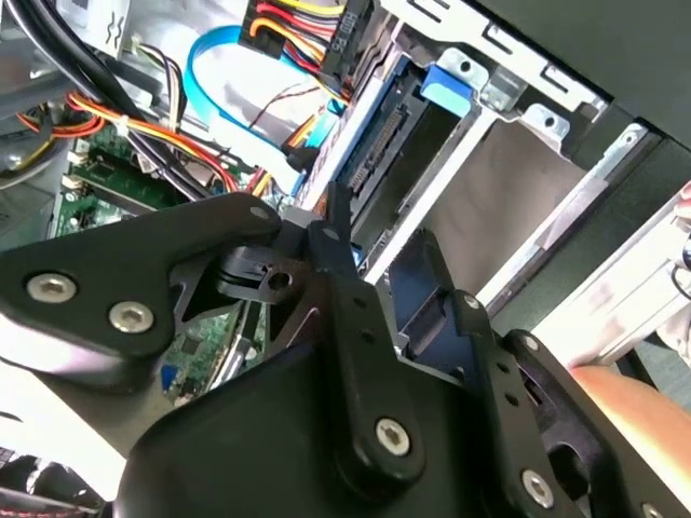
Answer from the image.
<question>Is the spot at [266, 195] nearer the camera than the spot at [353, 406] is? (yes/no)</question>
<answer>No.</answer>
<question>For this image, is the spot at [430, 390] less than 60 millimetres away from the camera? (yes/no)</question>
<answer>No.</answer>
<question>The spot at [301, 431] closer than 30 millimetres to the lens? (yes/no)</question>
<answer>No.</answer>
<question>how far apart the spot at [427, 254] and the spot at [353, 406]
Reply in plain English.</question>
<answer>As the crow flies, the spot at [427, 254] to the spot at [353, 406] is 85 millimetres.</answer>
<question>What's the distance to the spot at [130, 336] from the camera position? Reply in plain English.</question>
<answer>From where the picture was taken, the spot at [130, 336] is about 63 millimetres away.</answer>
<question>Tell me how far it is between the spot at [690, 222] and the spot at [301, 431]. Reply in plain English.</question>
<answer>In the real scene, the spot at [690, 222] and the spot at [301, 431] are separated by 396 millimetres, point to point.</answer>
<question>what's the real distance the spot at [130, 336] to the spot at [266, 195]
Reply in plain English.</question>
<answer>The distance of the spot at [130, 336] from the spot at [266, 195] is about 202 millimetres.</answer>
